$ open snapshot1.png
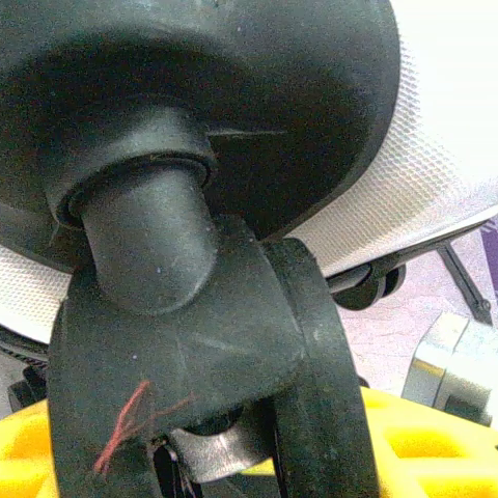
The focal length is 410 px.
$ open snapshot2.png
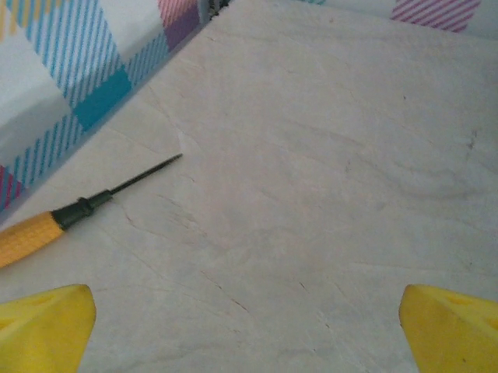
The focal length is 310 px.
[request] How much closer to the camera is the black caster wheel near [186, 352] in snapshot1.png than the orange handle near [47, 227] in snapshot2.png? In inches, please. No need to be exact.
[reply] 6 inches
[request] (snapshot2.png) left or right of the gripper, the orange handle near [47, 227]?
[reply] left
